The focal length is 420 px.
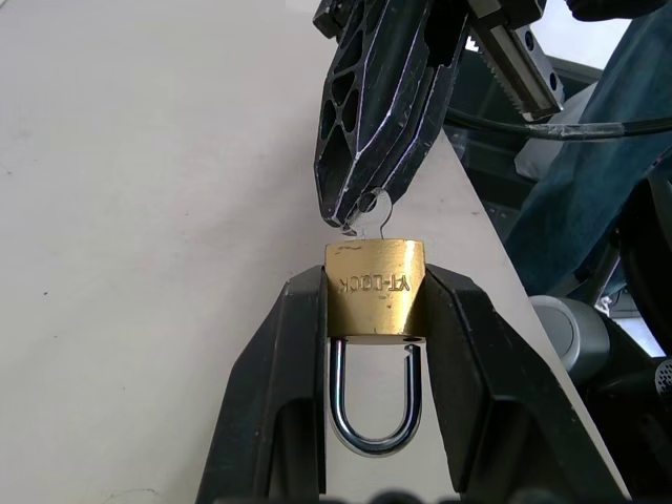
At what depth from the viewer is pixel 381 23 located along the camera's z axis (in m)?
0.096

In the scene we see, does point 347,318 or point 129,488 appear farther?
point 129,488

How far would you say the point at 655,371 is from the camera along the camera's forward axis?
0.299 metres

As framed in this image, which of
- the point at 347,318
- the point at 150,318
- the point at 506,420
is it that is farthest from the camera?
the point at 150,318

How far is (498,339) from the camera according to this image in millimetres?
67

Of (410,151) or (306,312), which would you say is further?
(410,151)

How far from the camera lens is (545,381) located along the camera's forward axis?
6.2 centimetres

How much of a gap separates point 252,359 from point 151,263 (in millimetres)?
175

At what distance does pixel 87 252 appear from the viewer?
0.217 m

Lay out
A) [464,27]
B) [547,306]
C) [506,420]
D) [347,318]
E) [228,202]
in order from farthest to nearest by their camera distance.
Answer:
[547,306] > [228,202] > [464,27] > [347,318] > [506,420]

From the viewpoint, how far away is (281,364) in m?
0.064

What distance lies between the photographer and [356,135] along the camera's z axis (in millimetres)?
94

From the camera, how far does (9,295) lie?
195mm

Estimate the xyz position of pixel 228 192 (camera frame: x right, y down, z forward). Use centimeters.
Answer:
(-7.0, -3.8, 26.3)

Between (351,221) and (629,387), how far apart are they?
1.060ft

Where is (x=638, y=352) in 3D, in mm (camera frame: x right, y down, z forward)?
(258, 86, 347)

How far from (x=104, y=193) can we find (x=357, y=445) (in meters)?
0.228

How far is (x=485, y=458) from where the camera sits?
0.210 feet

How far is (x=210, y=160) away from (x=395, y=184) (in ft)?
0.700

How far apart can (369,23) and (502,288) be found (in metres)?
0.194

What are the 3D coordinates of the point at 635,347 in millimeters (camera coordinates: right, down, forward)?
(259, 82, 352)

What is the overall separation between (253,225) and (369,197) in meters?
0.162

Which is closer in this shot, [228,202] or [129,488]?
[129,488]
